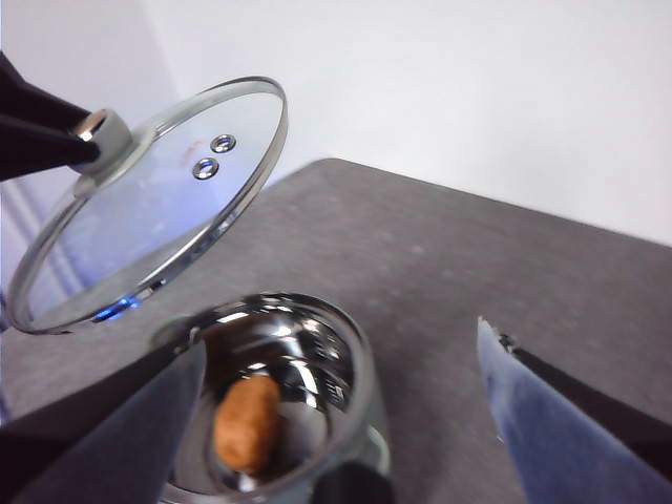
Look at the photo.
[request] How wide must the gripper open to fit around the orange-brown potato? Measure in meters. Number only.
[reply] 0.062
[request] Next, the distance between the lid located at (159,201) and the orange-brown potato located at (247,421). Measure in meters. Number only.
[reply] 0.244
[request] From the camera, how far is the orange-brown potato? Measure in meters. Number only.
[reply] 0.437
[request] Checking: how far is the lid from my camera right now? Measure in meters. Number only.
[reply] 0.281
